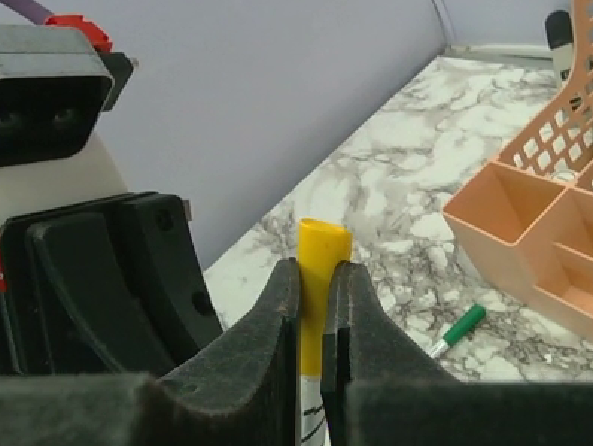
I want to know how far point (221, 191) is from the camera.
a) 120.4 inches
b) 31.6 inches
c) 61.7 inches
b

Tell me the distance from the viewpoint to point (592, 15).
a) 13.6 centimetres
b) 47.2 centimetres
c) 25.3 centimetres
b

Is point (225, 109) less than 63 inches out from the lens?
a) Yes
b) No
a

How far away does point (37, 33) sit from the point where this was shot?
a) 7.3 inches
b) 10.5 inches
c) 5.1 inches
a

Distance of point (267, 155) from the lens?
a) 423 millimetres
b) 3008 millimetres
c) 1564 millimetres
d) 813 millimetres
d

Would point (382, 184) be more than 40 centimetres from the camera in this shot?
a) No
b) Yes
b

